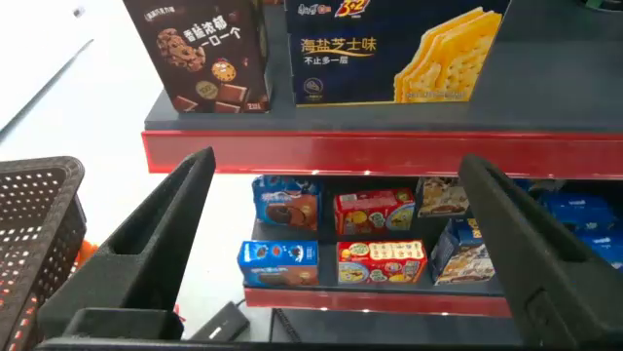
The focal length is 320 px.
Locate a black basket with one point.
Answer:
[35, 234]

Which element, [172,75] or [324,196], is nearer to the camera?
[172,75]

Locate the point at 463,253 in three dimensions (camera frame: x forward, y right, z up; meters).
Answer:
(0.484, 0.233, -0.111)

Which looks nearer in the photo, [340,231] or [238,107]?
[238,107]

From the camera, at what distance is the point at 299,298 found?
22.87 inches

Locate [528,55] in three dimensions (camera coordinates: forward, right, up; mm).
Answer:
(326, 225, 129)

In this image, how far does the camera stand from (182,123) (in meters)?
0.288

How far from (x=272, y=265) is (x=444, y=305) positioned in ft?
1.061

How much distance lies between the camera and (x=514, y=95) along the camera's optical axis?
0.948 feet

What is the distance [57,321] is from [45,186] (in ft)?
1.290

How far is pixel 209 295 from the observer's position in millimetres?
1074

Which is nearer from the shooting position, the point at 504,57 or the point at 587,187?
the point at 504,57

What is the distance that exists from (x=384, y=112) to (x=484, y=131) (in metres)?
0.087

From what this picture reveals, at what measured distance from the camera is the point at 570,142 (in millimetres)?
263

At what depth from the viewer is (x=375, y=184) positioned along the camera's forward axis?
2.045 feet

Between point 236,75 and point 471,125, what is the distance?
202mm

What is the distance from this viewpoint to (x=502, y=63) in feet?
1.044

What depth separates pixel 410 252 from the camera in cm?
52.7
